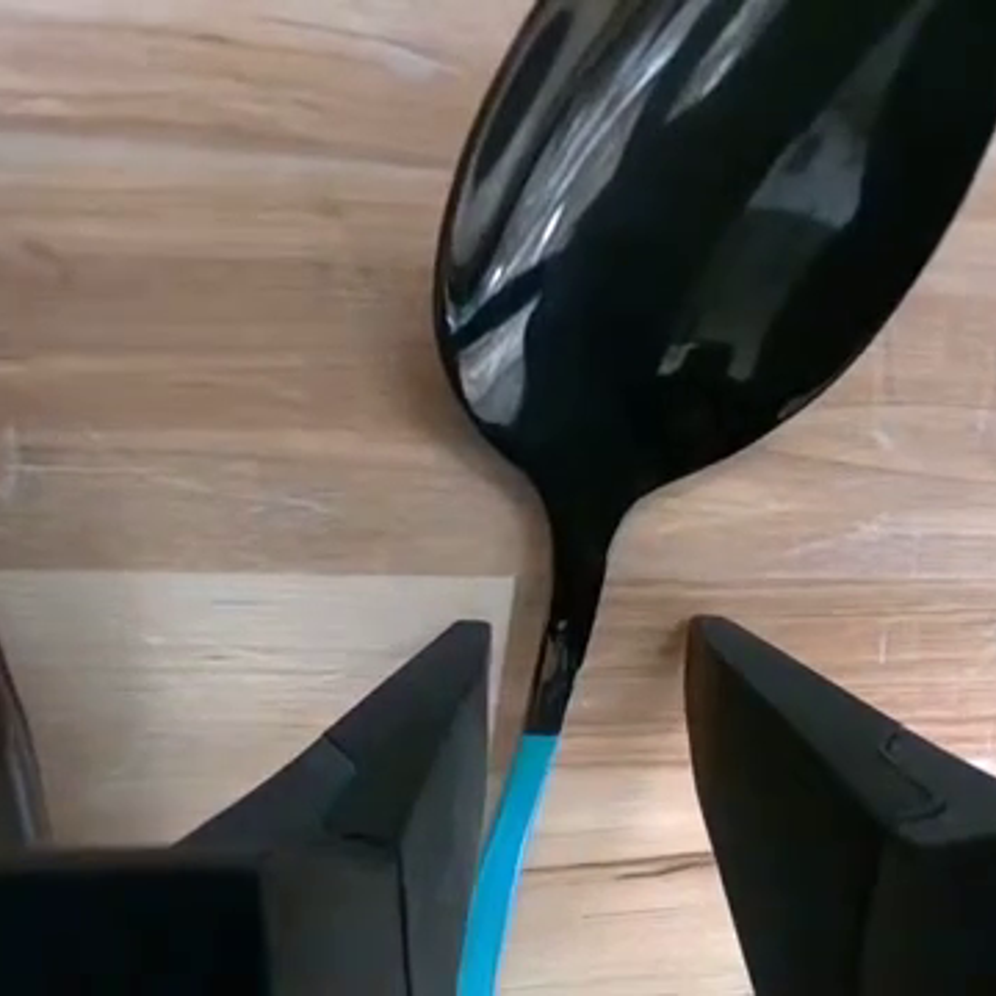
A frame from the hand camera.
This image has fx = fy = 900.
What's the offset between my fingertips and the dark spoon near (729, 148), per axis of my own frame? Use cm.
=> right: 1.0cm, up: 5.7cm, back: 1.5cm
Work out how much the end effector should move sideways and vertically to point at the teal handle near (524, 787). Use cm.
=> left: 0.6cm, down: 2.4cm
